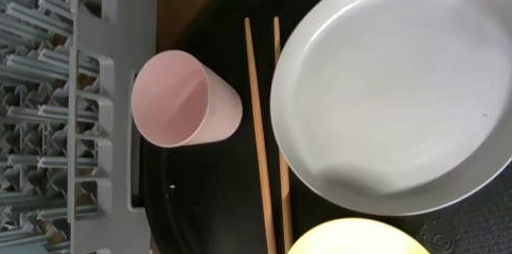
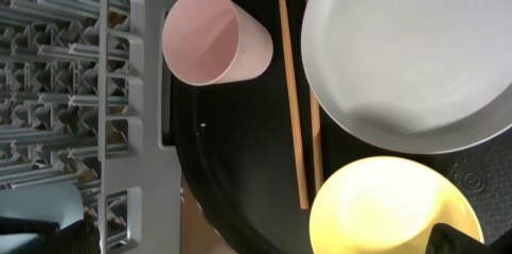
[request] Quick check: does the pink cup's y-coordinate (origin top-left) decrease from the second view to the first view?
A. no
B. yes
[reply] A
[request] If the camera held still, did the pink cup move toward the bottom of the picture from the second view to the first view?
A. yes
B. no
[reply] A
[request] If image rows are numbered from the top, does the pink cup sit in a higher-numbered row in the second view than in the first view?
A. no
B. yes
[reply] A
